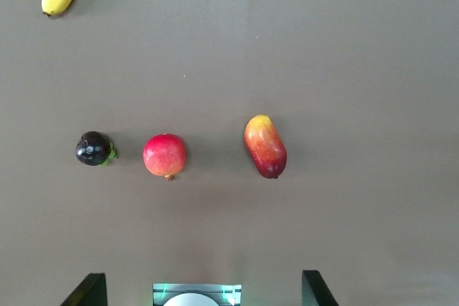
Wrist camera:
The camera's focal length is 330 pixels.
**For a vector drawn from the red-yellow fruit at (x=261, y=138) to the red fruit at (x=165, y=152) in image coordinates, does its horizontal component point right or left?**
left

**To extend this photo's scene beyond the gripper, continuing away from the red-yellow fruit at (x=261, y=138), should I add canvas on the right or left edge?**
left

